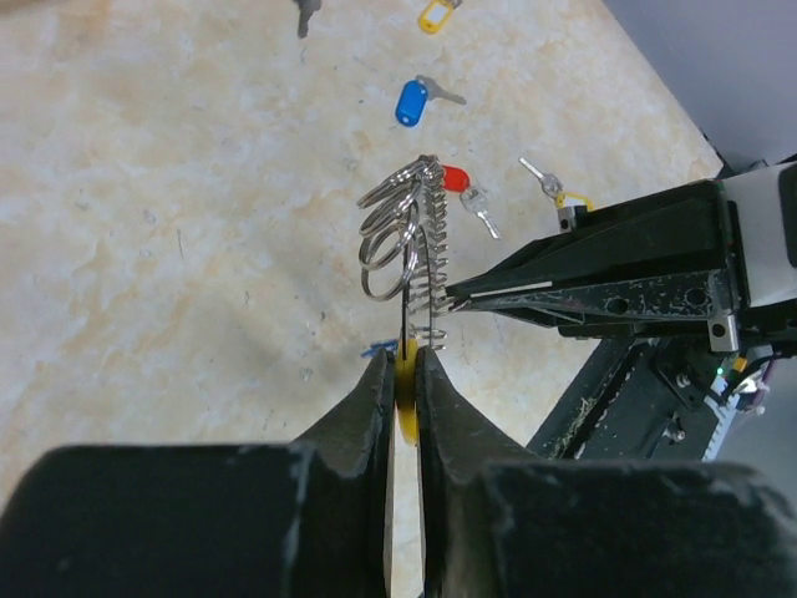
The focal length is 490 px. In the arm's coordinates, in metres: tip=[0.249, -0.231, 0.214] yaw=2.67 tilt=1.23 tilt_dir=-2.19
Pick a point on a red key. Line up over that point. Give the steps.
Red key: pixel (455, 180)
Where the gripper would land: (301, 418)
Gap right in the picture ≈ 0.118 m
Gap up in the picture ≈ 0.207 m
Picture right, in the arm's axes = (cos(yaw), sin(yaw)) = (cos(2.67), sin(2.67)) = (-0.891, 0.454)
Picture up, in the arm's axes = (-sin(yaw), cos(yaw)) = (-0.454, -0.891)
Move = gap right × picture right + gap up × picture up = 0.118 × (-0.891, 0.454) + 0.207 × (-0.454, -0.891) = (-0.199, -0.131) m
Target = tip + move = (0.249, -0.231) + (-0.199, -0.131) = (0.050, -0.362) m
Distance to move = √((-0.199)² + (-0.131)²) = 0.238 m
Already lined up (within 0.02 m)? 0.238 ≥ 0.02, so no
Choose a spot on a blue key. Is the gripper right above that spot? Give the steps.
Blue key: pixel (414, 94)
Where the gripper would land: (301, 418)
Gap right in the picture ≈ 0.076 m
Gap up in the picture ≈ 0.281 m
Picture right, in the arm's axes = (cos(yaw), sin(yaw)) = (cos(2.67), sin(2.67)) = (-0.891, 0.454)
Picture up, in the arm's axes = (-sin(yaw), cos(yaw)) = (-0.454, -0.891)
Move = gap right × picture right + gap up × picture up = 0.076 × (-0.891, 0.454) + 0.281 × (-0.454, -0.891) = (-0.195, -0.216) m
Target = tip + move = (0.249, -0.231) + (-0.195, -0.216) = (0.054, -0.447) m
Distance to move = √((-0.195)² + (-0.216)²) = 0.291 m
Lined up (within 0.02 m)? 0.291 ≥ 0.02, so no
